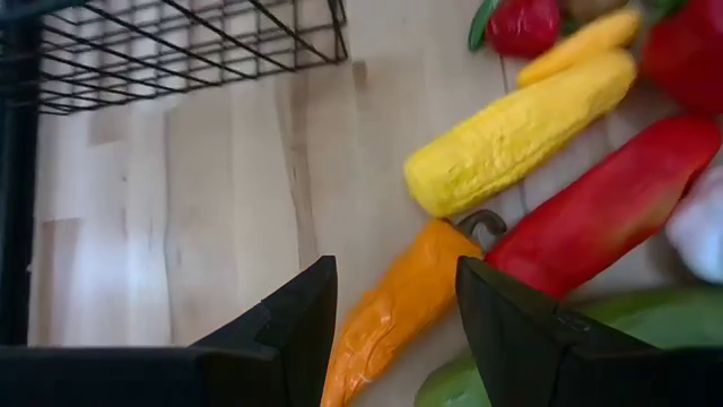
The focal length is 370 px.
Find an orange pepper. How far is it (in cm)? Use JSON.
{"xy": [389, 317], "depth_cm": 17.2}
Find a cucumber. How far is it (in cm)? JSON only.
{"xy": [650, 318], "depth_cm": 14.3}
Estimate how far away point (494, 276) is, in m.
0.089
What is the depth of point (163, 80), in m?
0.267
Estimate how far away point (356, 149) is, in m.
0.219
